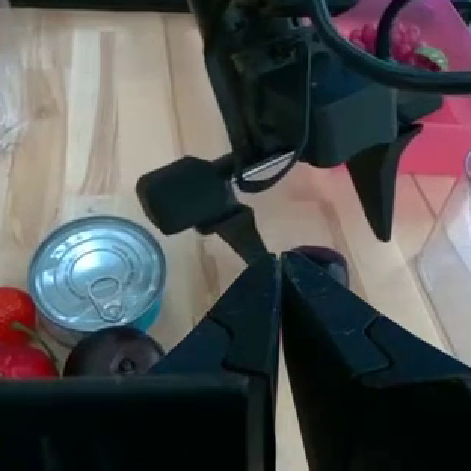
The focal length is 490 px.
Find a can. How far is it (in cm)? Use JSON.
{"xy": [98, 272], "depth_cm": 31.7}
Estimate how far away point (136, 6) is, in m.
0.574
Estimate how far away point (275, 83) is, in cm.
23.1
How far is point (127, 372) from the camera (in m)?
0.261
